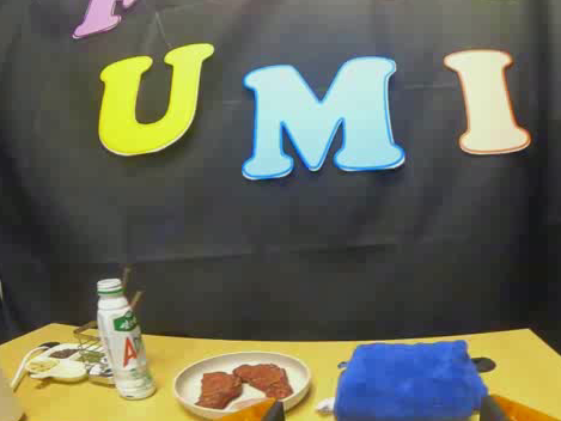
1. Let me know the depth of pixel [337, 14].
82.6 centimetres.
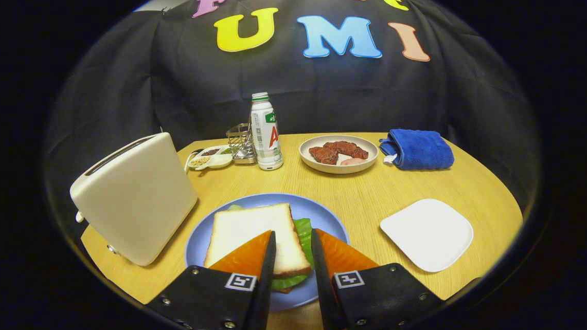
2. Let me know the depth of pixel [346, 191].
30.8 centimetres.
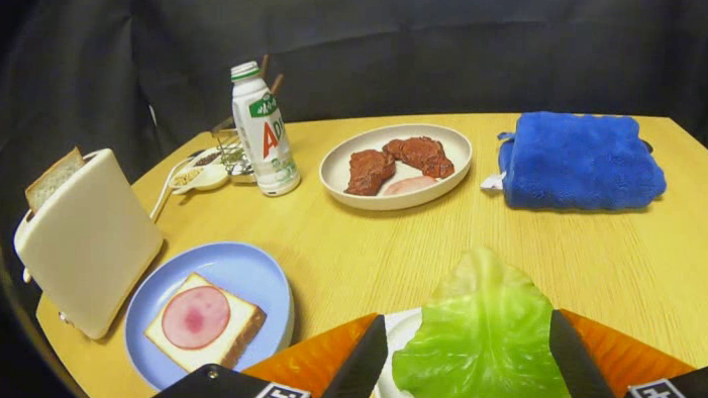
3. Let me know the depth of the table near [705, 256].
16.4 centimetres.
